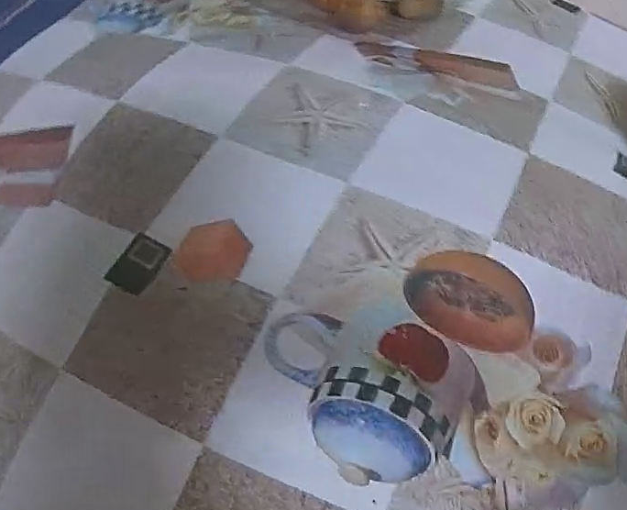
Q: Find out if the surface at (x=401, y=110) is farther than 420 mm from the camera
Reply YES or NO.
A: NO.
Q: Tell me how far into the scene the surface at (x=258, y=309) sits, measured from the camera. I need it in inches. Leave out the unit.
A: 8.4
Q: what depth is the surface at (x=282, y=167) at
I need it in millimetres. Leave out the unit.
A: 250
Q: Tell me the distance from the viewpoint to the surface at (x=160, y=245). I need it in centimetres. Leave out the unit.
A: 22.9
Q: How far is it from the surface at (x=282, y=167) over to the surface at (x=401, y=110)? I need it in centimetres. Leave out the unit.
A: 6.8
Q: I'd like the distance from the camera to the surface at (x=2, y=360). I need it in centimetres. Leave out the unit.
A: 20.2
